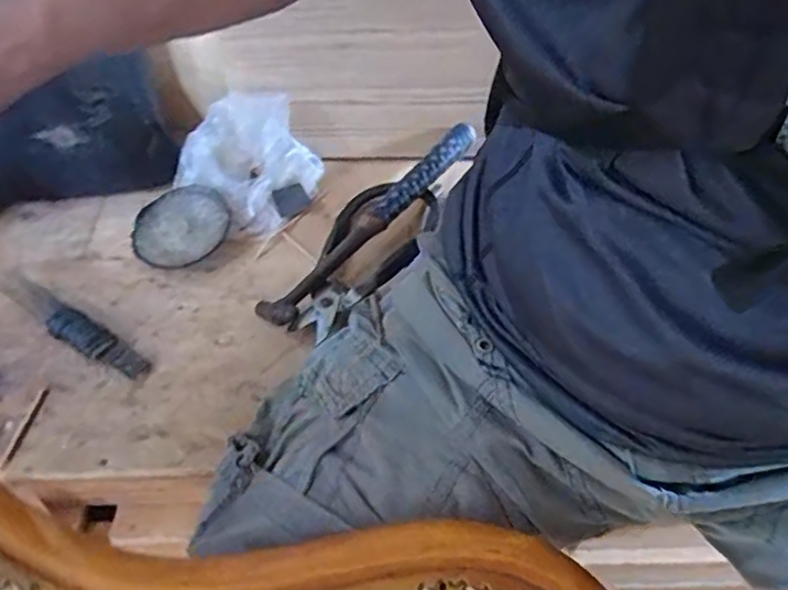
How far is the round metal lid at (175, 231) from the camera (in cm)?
61.4
